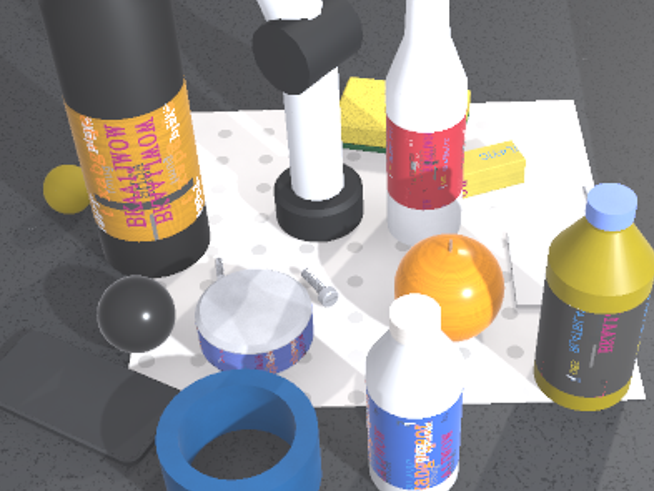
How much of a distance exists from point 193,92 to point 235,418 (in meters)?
0.407

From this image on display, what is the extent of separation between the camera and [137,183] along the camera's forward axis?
823mm

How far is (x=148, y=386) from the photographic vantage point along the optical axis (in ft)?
2.615

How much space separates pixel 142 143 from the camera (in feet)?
2.626

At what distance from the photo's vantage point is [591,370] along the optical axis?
743 millimetres

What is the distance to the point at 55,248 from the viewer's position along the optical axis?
0.922 m

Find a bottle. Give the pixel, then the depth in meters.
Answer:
[594,303], 0.701 meters

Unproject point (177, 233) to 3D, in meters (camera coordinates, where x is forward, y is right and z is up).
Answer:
(0.867, -0.115, 0.009)

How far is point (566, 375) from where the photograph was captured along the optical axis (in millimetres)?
754

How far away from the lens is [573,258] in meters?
0.701

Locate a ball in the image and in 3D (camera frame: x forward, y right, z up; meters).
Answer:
(65,190), at (0.923, -0.213, 0.045)

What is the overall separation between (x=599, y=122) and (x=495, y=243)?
0.189 metres

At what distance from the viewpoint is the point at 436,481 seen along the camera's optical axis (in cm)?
71.5

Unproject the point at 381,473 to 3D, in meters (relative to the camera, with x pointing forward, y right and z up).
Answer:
(0.719, 0.035, -0.147)

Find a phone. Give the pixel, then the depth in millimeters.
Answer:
(79,396), 793 millimeters

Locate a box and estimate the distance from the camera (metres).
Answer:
[493, 168], 0.928 metres
